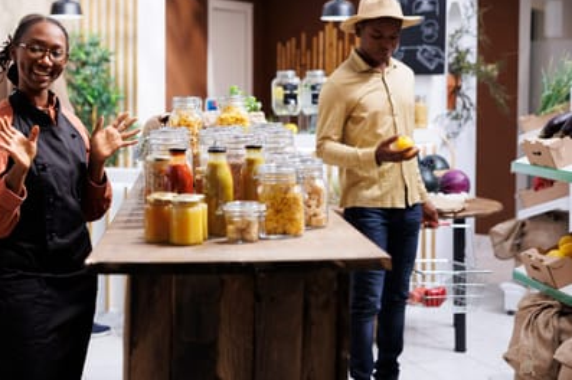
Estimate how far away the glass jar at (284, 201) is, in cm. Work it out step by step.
Edge pixels: (279, 166), (281, 237)
Actual size: about 18.3 cm
Size in pixels = sqrt((281 - 279)^2 + (237 - 166)^2) = 71 px
Focal length: about 900 px
Distance from the camera = focal length * actual size / size in pixels = 900 * 18.3 / 71 = 232.0 cm
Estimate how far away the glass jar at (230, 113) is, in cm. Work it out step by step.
Edge pixels: (216, 119), (249, 119)
Actual size: about 11.5 cm
Size in pixels = 249 - 216 = 33 px
Distance from the camera = focal length * actual size / size in pixels = 900 * 11.5 / 33 = 313.6 cm
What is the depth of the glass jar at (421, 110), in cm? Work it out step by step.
Edge pixels: (421, 96), (421, 128)
Actual size: about 22.0 cm
Size in pixels = 128 - 96 = 32 px
Distance from the camera = focal length * actual size / size in pixels = 900 * 22.0 / 32 = 618.8 cm
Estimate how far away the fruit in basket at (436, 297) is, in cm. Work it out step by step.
Edge pixels: (424, 296), (446, 296)
Actual size: about 11.5 cm
Size in pixels = 446 - 424 = 22 px
Distance from the camera = focal length * actual size / size in pixels = 900 * 11.5 / 22 = 470.5 cm
